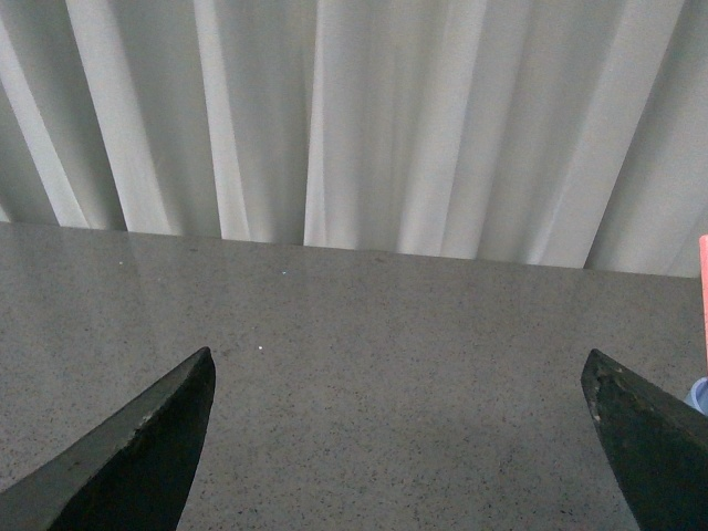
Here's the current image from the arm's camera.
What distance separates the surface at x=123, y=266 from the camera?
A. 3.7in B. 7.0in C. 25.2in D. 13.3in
C
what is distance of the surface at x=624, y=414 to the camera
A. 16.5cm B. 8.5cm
B
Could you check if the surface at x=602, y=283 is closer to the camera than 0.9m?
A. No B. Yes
B
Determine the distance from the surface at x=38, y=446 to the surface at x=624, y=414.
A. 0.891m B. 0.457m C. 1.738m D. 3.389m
B
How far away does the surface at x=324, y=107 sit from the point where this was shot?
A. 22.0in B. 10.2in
A
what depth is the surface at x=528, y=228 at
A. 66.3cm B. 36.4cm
A
